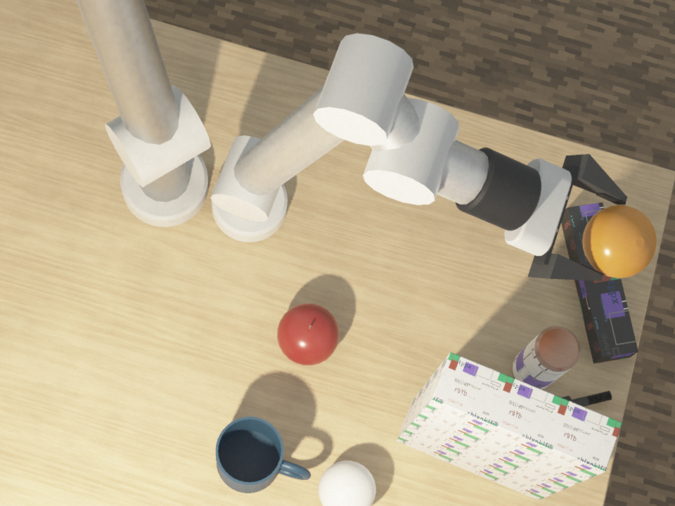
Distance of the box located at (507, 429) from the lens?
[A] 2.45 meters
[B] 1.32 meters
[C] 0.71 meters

[B]

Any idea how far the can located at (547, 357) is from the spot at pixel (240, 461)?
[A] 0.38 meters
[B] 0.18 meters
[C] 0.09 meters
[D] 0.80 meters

[A]

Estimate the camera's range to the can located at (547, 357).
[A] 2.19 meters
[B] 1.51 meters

[B]

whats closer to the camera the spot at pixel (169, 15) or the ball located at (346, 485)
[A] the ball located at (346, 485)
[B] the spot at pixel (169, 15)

[A]

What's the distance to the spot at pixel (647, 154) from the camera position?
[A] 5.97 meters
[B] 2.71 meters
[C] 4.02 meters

[B]

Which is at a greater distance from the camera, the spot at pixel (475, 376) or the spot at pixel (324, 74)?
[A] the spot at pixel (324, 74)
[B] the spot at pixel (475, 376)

[A]

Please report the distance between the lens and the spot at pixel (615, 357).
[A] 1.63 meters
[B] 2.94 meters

[A]

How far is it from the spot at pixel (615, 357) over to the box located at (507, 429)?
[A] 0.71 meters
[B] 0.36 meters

[B]

